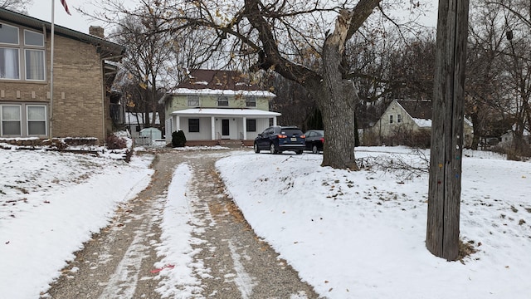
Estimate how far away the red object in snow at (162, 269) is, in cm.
464.5
